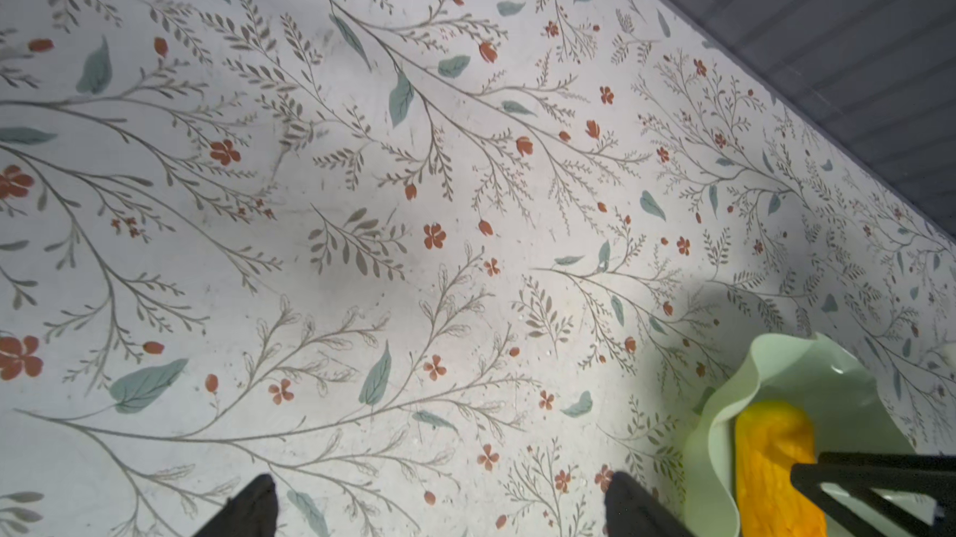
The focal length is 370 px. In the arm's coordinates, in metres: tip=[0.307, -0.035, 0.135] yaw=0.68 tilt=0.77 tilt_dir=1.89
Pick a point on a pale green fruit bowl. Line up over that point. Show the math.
Pale green fruit bowl: pixel (810, 374)
Spot straight below the gripper: (364, 435)
Error right in the picture ≈ 0.329 m
Error up in the picture ≈ 0.033 m
Picture right, in the arm's axes = (cos(yaw), sin(yaw)) = (cos(0.68), sin(0.68)) = (0.778, 0.629)
Picture up, in the arm's axes = (-sin(yaw), cos(yaw)) = (-0.629, 0.778)
Move = error right × picture right + error up × picture up = 0.329 × (0.778, 0.629) + 0.033 × (-0.629, 0.778) = (0.235, 0.233) m
New position = tip + move = (0.307, -0.035) + (0.235, 0.233) = (0.542, 0.198) m
Distance to move = √(0.235² + 0.233²) = 0.331 m
Lined up before the move (within 0.02 m)? 0.331 ≥ 0.02, so no
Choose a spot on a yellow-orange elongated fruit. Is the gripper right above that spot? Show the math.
Yellow-orange elongated fruit: pixel (781, 521)
Spot straight below the gripper: (364, 435)
Error right in the picture ≈ 0.288 m
Error up in the picture ≈ -0.062 m
Picture right, in the arm's axes = (cos(yaw), sin(yaw)) = (cos(0.68), sin(0.68)) = (0.778, 0.629)
Picture up, in the arm's axes = (-sin(yaw), cos(yaw)) = (-0.629, 0.778)
Move = error right × picture right + error up × picture up = 0.288 × (0.778, 0.629) + (-0.062) × (-0.629, 0.778) = (0.263, 0.133) m
New position = tip + move = (0.307, -0.035) + (0.263, 0.133) = (0.570, 0.098) m
Distance to move = √(0.263² + 0.133²) = 0.295 m
Lined up (within 0.02 m)? 0.295 ≥ 0.02, so no
